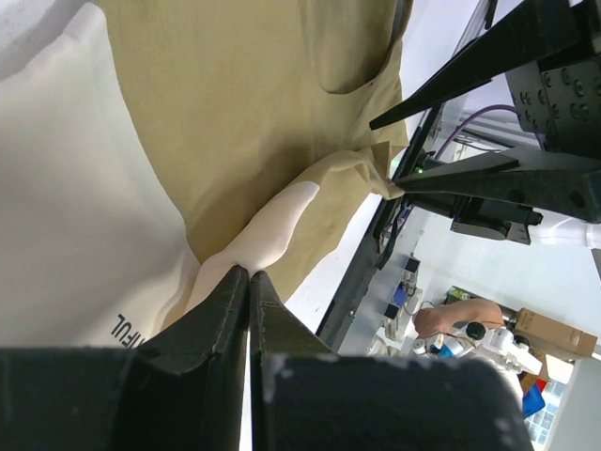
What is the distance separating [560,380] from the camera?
2189 mm

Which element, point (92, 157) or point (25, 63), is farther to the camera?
point (92, 157)

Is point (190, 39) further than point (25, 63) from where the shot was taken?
Yes

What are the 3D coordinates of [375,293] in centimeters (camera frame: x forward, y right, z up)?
(67.1, 11.9, -11.1)

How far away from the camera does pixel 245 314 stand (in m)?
0.118

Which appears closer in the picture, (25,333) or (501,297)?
(25,333)

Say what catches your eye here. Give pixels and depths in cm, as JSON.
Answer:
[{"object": "cream panel", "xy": [9, 216], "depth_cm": 8.6}]

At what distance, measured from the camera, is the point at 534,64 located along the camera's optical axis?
0.198 meters

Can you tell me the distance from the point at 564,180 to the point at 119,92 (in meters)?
0.174

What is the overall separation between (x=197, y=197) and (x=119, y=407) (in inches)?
4.63

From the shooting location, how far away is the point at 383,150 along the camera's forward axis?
28.2 cm

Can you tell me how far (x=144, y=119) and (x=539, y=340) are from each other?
251.6 centimetres

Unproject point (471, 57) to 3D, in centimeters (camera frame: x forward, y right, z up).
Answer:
(19.3, 7.7, 7.6)

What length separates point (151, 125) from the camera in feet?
0.374

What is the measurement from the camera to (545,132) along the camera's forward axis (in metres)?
0.215

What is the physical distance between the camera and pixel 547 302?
222.8 centimetres

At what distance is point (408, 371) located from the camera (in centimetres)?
3.3

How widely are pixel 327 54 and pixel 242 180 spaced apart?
0.258ft
